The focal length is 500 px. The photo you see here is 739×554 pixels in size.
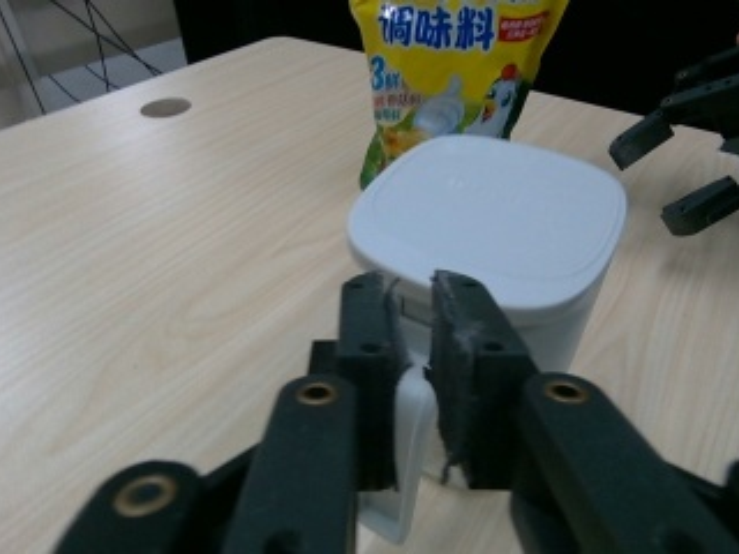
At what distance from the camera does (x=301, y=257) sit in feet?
1.029

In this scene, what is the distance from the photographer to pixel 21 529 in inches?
7.41

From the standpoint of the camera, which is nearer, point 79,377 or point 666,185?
point 79,377

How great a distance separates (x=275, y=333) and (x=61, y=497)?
0.378 feet

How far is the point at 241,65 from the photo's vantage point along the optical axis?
591 mm

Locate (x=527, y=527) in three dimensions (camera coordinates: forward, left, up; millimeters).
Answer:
(72, -23, -36)

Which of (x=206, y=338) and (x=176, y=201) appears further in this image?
(x=176, y=201)

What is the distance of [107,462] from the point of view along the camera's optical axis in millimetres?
209

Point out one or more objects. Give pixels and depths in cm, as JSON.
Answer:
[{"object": "pouch", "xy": [451, 77], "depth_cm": 29.0}, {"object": "cup", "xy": [486, 238], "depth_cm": 13.6}]

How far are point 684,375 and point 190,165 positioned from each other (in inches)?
14.44

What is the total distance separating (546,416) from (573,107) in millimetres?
511

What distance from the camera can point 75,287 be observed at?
0.292 m

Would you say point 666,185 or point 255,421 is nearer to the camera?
point 255,421

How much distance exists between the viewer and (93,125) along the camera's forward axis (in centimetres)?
45.9

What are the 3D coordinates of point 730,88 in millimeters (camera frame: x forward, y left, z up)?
(302, -219, 114)

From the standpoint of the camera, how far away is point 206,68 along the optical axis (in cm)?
58.1

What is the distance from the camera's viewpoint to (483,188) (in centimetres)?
15.4

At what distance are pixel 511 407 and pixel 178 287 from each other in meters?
0.254
